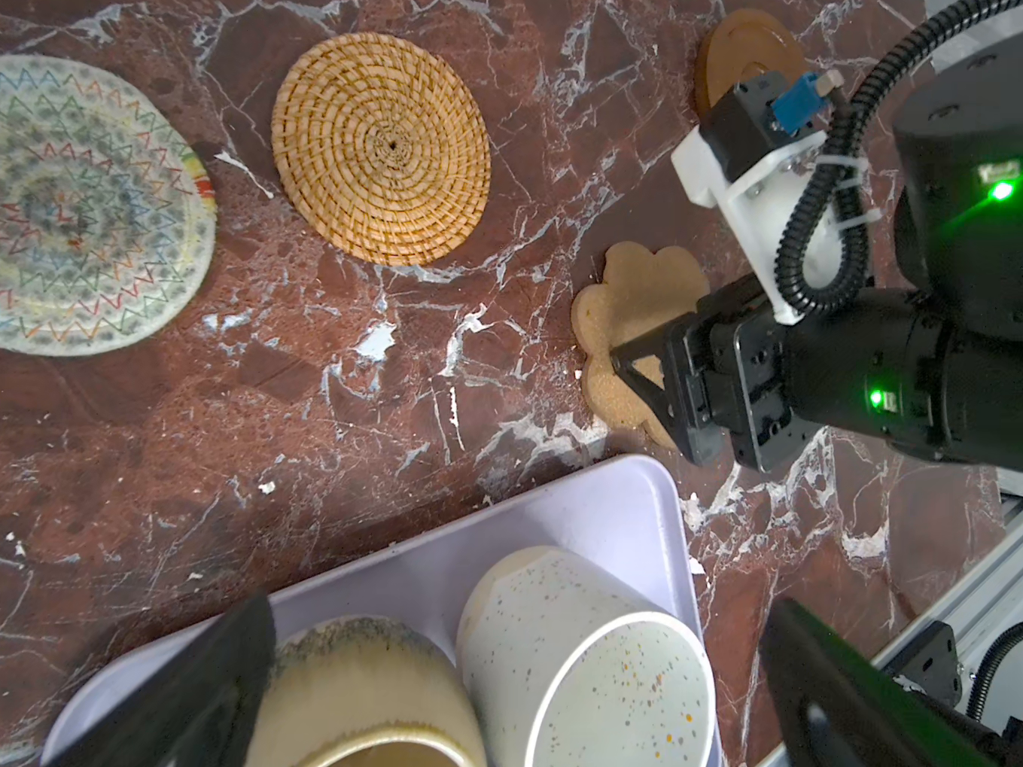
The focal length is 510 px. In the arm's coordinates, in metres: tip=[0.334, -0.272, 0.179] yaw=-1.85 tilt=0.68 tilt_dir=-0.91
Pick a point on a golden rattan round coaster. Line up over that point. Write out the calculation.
Golden rattan round coaster: at (382, 147)
Going straight down, the gripper lands at: (360, 474)
Offset right in the picture ≈ 0.006 m
Offset up in the picture ≈ 0.149 m
Picture right, in the arm's axes = (cos(yaw), sin(yaw)) = (cos(-1.85), sin(-1.85)) = (-0.276, -0.961)
Picture up, in the arm's axes = (-sin(yaw), cos(yaw)) = (0.961, -0.276)
Move = offset right × picture right + offset up × picture up = 0.006 × (-0.276, -0.961) + 0.149 × (0.961, -0.276) = (0.142, -0.047) m
New position = tip + move = (0.334, -0.272) + (0.142, -0.047) = (0.476, -0.319) m
Distance to move = √(0.142² + (-0.047)²) = 0.150 m
Already lined up (within 0.02 m)? 0.150 ≥ 0.02, so no
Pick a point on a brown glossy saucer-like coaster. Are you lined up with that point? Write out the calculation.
Brown glossy saucer-like coaster: at (734, 46)
Going straight down, the gripper lands at: (360, 474)
Offset right in the picture ≈ 0.240 m
Offset up in the picture ≈ 0.254 m
Picture right, in the arm's axes = (cos(yaw), sin(yaw)) = (cos(-1.85), sin(-1.85)) = (-0.276, -0.961)
Picture up, in the arm's axes = (-sin(yaw), cos(yaw)) = (0.961, -0.276)
Move = offset right × picture right + offset up × picture up = 0.240 × (-0.276, -0.961) + 0.254 × (0.961, -0.276) = (0.178, -0.301) m
New position = tip + move = (0.334, -0.272) + (0.178, -0.301) = (0.512, -0.573) m
Distance to move = √(0.178² + (-0.301)²) = 0.350 m
Lined up (within 0.02 m)? 0.350 ≥ 0.02, so no
